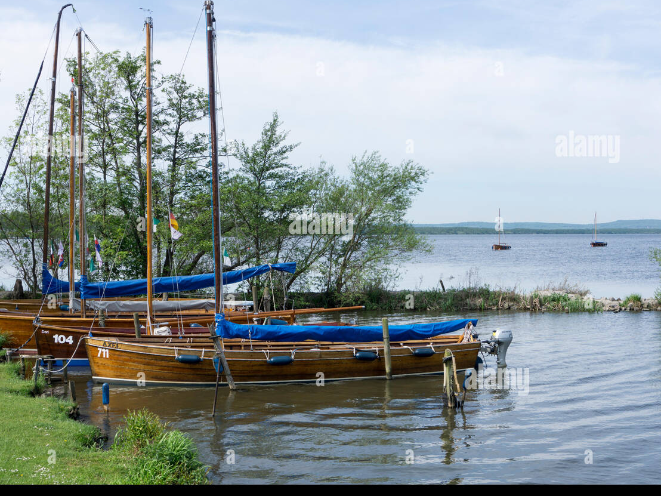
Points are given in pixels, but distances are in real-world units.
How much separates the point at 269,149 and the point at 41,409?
84.1ft

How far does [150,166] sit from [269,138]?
58.1 ft

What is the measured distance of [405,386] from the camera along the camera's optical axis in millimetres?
18431

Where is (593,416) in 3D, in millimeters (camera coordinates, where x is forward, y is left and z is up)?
(14792, -6679, -4269)

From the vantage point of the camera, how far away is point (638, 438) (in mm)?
13068

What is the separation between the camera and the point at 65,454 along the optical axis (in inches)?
370

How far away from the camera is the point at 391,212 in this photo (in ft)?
127

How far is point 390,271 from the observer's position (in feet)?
126

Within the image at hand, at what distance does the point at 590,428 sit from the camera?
13759mm

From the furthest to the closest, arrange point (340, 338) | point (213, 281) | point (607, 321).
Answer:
1. point (607, 321)
2. point (213, 281)
3. point (340, 338)

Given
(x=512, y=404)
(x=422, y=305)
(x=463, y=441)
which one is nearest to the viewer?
(x=463, y=441)

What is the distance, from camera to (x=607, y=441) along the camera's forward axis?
1278 centimetres

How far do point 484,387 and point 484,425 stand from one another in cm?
449

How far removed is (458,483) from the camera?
10.4 metres

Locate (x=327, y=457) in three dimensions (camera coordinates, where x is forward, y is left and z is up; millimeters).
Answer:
(11773, 57, -4263)

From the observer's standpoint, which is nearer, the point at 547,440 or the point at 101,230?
the point at 547,440

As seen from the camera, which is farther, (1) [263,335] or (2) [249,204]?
(2) [249,204]

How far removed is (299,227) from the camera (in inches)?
1419

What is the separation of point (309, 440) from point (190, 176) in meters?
23.1

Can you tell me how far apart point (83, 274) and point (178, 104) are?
46.0 feet

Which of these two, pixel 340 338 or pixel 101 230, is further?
pixel 101 230

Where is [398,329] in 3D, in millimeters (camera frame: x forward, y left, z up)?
(19348, -2253, -2725)

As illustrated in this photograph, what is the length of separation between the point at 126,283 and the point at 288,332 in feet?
28.4
